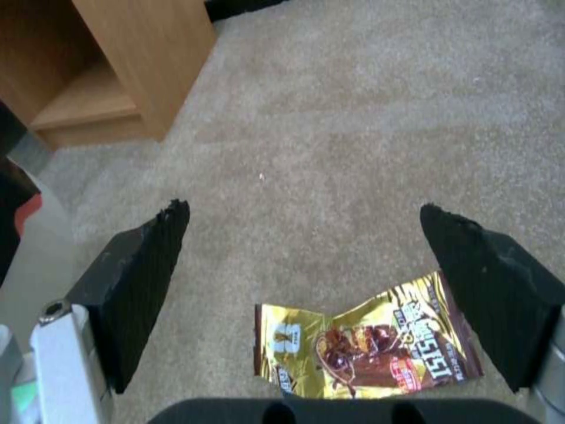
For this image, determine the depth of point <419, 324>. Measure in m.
0.280m

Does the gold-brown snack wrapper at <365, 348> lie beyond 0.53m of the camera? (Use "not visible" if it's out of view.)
no

